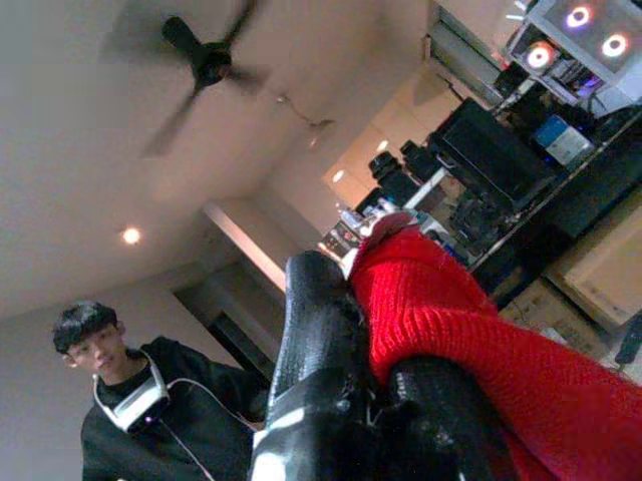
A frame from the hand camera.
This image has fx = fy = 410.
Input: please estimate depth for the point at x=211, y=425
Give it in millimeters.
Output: about 1156 millimetres
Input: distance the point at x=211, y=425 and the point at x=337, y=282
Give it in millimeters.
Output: about 1244 millimetres
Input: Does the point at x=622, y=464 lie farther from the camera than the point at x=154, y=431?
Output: no
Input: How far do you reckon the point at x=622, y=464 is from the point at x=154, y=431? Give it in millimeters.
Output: about 1293 millimetres
